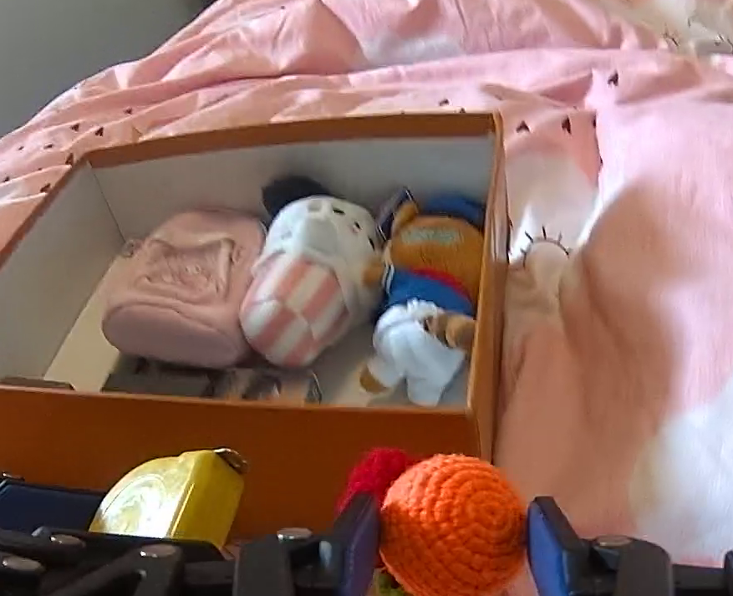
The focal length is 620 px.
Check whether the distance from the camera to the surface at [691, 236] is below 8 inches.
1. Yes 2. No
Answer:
2. No
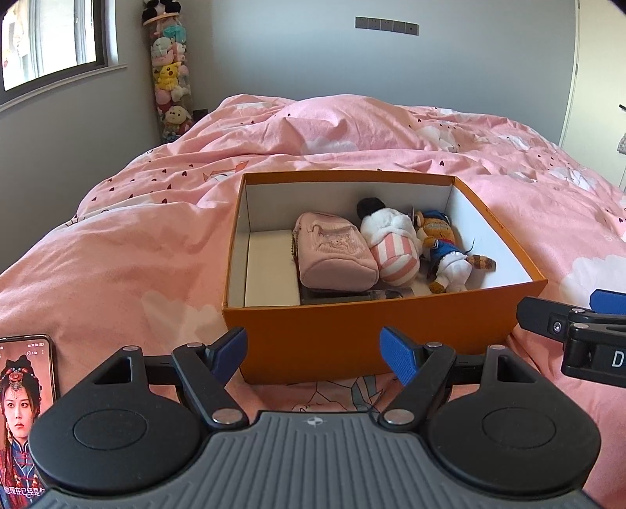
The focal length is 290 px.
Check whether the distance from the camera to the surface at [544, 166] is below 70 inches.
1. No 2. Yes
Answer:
2. Yes
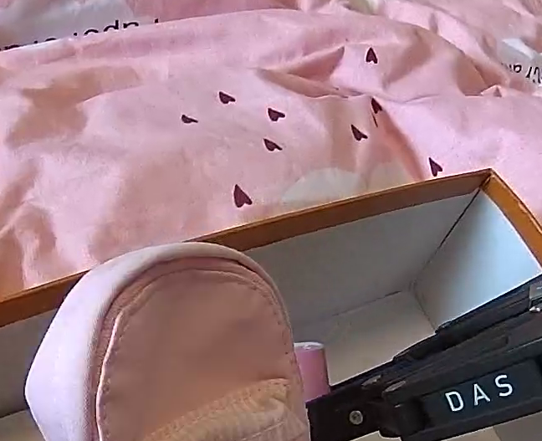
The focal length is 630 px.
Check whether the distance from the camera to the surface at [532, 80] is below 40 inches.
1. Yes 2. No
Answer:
1. Yes
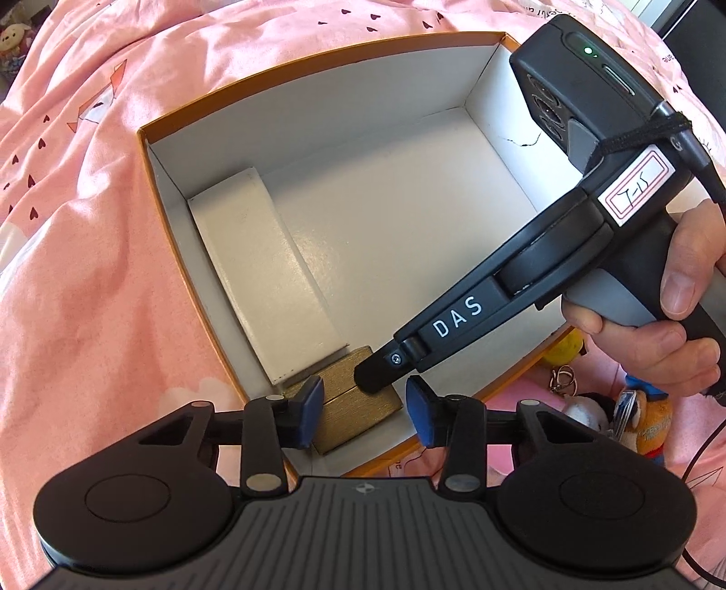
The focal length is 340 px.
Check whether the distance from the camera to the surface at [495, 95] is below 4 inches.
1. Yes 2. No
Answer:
2. No
